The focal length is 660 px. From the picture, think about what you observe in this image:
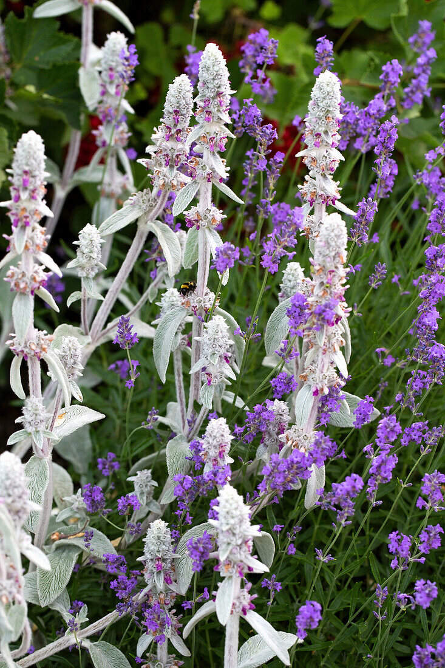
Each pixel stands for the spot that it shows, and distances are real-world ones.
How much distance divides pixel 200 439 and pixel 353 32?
3.63 m

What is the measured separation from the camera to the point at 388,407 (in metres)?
1.47

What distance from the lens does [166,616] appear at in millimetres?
1466

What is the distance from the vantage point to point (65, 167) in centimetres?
280

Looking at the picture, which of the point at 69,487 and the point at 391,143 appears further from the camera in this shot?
the point at 69,487

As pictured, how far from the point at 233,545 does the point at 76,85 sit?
2227 mm

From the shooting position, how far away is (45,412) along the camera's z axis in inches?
61.3

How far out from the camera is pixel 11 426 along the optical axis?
311cm

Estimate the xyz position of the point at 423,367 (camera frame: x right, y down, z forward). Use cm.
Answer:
(66, 11, 215)

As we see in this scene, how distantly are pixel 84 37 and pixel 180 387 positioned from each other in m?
1.58

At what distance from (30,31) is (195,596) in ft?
8.00

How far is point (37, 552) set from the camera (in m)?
1.24

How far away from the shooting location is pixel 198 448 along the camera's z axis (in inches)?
60.8

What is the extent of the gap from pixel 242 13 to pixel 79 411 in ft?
10.8

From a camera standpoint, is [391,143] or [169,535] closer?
[169,535]

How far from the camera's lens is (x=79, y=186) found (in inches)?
138

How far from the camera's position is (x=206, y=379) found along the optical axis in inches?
63.0

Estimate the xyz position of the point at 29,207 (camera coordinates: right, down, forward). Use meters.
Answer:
(-0.38, -0.25, 1.29)

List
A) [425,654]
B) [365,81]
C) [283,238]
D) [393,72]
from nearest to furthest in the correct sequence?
[425,654]
[283,238]
[393,72]
[365,81]

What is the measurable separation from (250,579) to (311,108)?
1.26m

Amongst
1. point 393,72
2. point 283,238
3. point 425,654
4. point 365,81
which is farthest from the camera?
point 365,81

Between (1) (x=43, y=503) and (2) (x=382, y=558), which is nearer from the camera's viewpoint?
(1) (x=43, y=503)

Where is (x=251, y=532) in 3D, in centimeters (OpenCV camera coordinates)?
(5, 37, 122)
